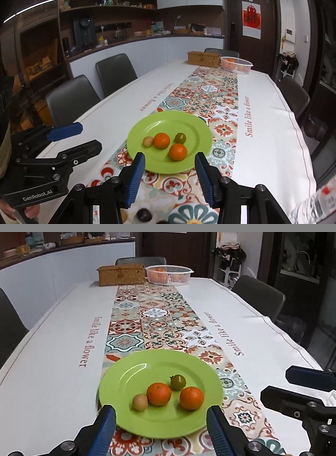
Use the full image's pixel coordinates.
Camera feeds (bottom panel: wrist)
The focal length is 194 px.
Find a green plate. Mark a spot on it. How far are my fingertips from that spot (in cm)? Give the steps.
Where the fingertips would meet: at (160, 410), depth ≈ 13.1 cm
Green plate: at (151, 423), depth ≈ 28.0 cm
Ahead = object depth - fingertip depth = 28.0 - 13.1 = 14.9 cm
Right of the fingertips ≈ -1.5 cm
Down from the fingertips ≈ 6.1 cm
Distance = sqrt(ahead^2 + right^2 + down^2) = sqrt(14.9^2 + (-1.5)^2 + 6.1^2) = 16.2 cm
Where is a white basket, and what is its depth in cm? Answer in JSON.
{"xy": [169, 274], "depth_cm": 93.3}
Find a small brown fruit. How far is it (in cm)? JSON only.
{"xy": [140, 402], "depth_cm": 29.5}
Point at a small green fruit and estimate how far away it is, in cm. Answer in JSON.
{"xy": [178, 382], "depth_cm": 33.8}
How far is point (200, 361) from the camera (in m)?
0.394
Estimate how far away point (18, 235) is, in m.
1.343
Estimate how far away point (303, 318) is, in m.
2.038
